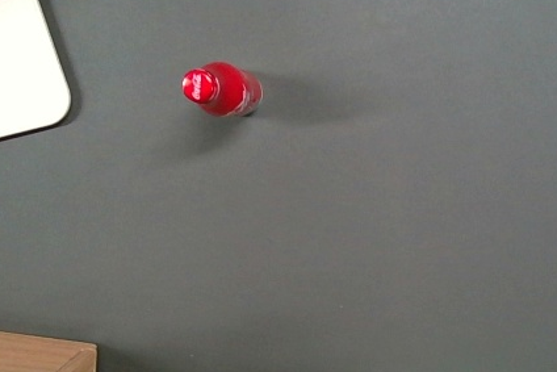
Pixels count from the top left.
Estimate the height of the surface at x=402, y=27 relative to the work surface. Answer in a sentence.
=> Measured up from the work surface, the surface at x=402, y=27 is at 0 mm.
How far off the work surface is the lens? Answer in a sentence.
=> The lens's height over the work surface is 624 mm.
